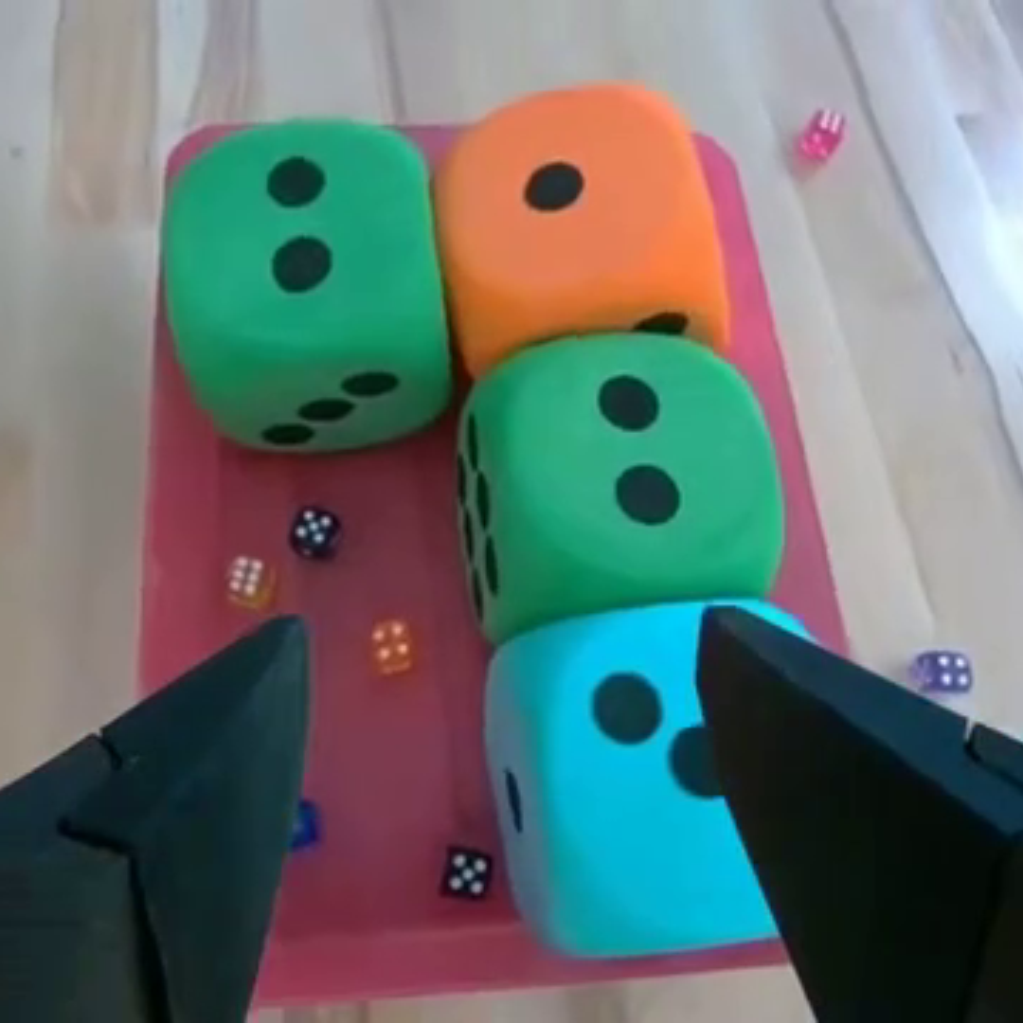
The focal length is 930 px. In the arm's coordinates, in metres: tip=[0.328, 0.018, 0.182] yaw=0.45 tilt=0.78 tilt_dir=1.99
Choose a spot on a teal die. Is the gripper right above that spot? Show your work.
Teal die: pixel (626, 768)
Going straight down, the gripper lands at: (453, 823)
Gap right in the image ≈ 0.037 m
Gap up in the image ≈ 0.005 m
Image right, in the arm's axes = (cos(yaw), sin(yaw)) = (cos(0.45), sin(0.45)) = (0.900, 0.435)
Image up, in the arm's axes = (-sin(yaw), cos(yaw)) = (-0.435, 0.900)
Move = gap right × image right + gap up × image up = 0.037 × (0.900, 0.435) + 0.005 × (-0.435, 0.900) = (0.031, 0.021) m
Target = tip + move = (0.328, 0.018) + (0.031, 0.021) = (0.359, 0.039) m
Distance to move = √(0.031² + 0.021²) = 0.037 m
Lined up (within 0.02 m)? 0.037 ≥ 0.02, so no
